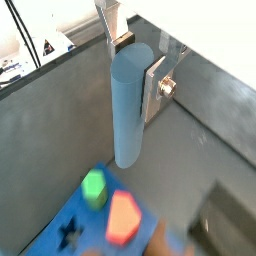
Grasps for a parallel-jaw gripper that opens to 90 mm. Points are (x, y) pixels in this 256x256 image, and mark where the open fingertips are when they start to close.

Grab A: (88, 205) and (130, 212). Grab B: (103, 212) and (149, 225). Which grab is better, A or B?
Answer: B

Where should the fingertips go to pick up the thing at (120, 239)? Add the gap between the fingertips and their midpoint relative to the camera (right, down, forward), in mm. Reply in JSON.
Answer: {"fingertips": [[104, 222], [144, 222]], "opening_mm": 71, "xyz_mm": [-1, 123, 273]}

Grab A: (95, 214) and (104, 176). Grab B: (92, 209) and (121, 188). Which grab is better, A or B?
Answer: A

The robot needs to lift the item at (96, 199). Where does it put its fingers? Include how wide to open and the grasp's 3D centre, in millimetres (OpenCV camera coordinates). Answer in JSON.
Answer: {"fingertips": [[81, 201], [111, 185]], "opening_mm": 60, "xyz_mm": [-54, 91, 298]}

